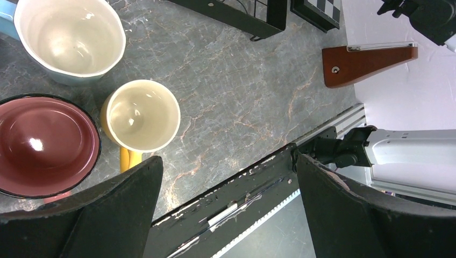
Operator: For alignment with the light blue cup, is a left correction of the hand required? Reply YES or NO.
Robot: YES
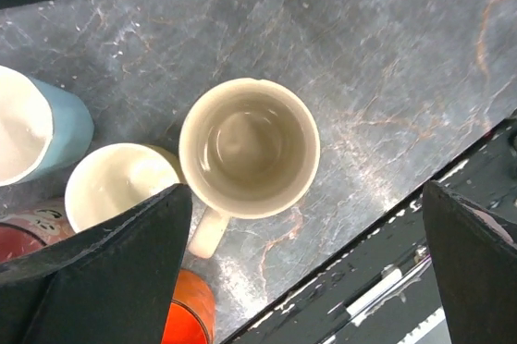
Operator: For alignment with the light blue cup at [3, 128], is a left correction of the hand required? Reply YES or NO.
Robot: YES
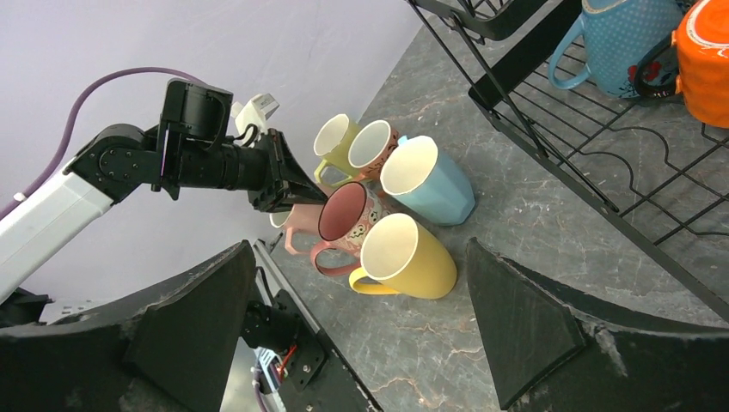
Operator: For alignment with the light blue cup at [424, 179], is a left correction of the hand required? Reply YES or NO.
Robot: NO
